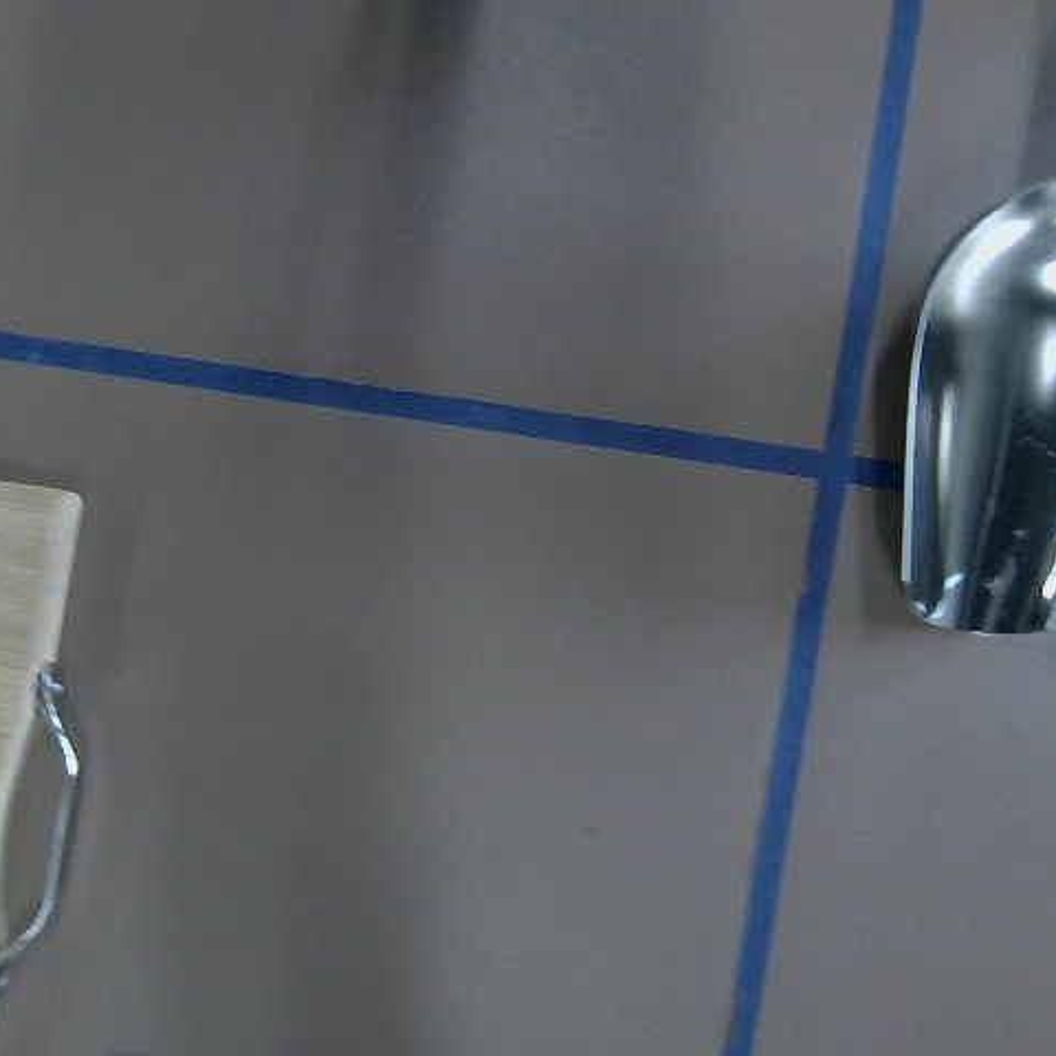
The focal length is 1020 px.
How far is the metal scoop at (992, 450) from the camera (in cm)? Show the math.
Real size ≈ 13.7 cm
Endpoints: (992, 214), (992, 632)
Size in pixels = 632 - 214 = 418 px
Depth = focal length * real size / size in pixels = 1020 * 13.7 / 418 = 33.4 cm
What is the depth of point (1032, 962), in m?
0.35
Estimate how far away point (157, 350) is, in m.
0.37
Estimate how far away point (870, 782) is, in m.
0.35
